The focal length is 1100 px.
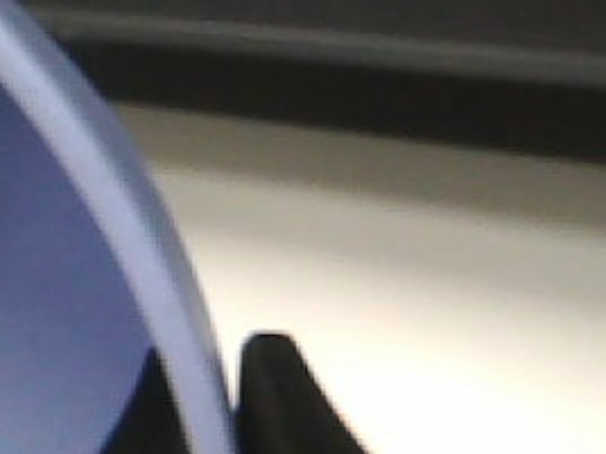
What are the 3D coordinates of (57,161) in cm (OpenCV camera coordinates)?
(-2.9, -0.8, 13.0)

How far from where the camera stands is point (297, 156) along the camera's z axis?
378mm

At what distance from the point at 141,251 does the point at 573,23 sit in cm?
22.0

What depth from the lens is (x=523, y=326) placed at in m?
0.354

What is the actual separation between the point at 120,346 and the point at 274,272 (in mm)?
250

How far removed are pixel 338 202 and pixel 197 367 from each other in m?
0.287

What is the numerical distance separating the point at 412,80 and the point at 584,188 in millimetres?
79

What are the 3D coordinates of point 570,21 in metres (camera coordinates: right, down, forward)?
(0.068, -0.053, 0.286)

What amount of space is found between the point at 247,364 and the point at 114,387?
38 mm

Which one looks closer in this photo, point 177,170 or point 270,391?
point 270,391

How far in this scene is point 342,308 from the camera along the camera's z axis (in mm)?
378

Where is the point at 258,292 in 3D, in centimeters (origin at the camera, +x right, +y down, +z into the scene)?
(-1.6, 2.3, 39.1)

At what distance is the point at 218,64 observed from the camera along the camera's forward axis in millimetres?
315

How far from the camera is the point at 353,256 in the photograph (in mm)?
374

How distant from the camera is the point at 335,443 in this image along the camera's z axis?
0.092 m

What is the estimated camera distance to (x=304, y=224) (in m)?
0.380

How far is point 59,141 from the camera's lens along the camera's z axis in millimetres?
88

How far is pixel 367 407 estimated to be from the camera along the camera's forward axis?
0.379m
